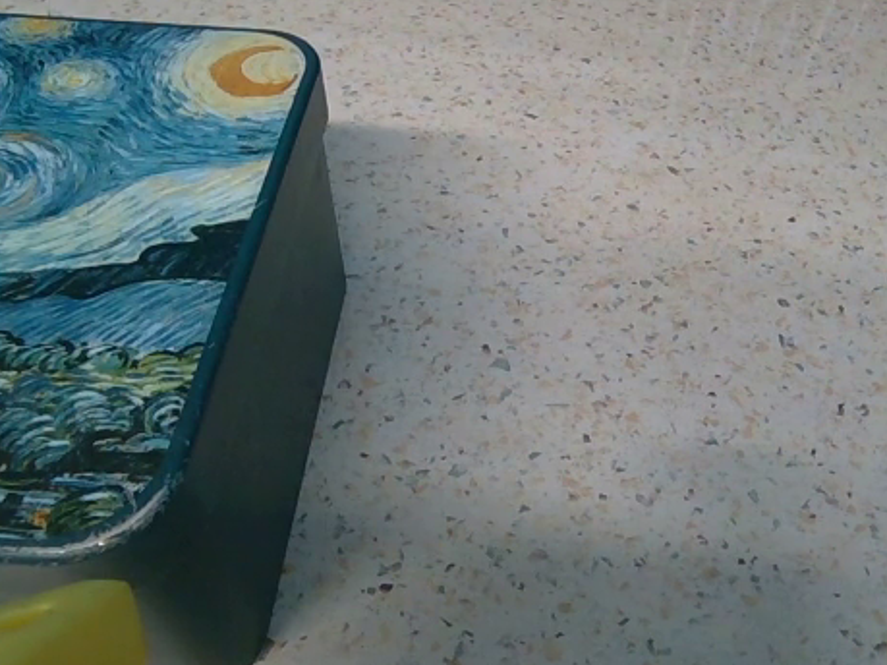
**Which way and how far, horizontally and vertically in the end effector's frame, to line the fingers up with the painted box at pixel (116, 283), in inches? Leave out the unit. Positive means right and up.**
(-2.6, 1.0)

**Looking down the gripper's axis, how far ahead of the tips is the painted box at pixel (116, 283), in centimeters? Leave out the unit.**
4.8

